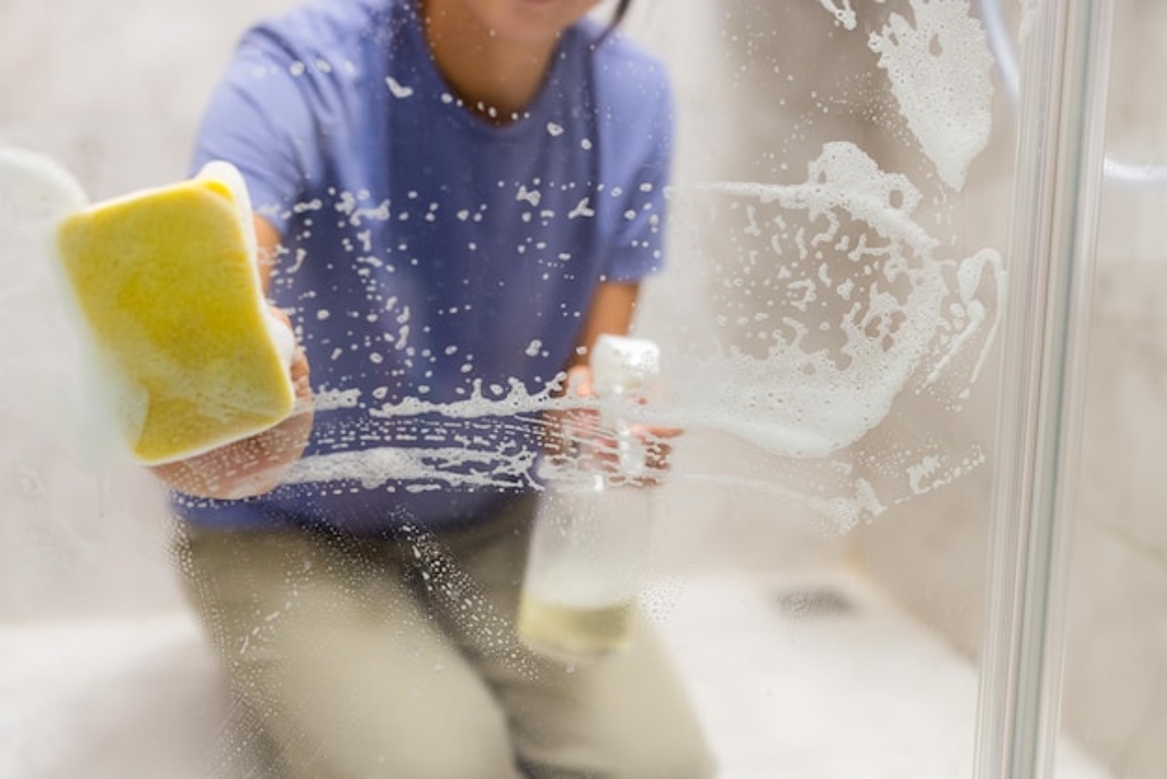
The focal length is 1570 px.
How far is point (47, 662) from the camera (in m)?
0.738
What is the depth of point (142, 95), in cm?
69.1
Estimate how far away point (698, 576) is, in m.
0.771
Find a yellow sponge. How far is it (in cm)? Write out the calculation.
Position in the image: (181, 315)
Edge pixels: (144, 192), (219, 442)
Span in pixels = sqrt((219 - 144)^2 + (442 - 192)^2) = 261 px
Actual span ≈ 11.5 cm
Distance from the camera = focal length * actual span / span in pixels = 1570 * 11.5 / 261 = 69.2 cm
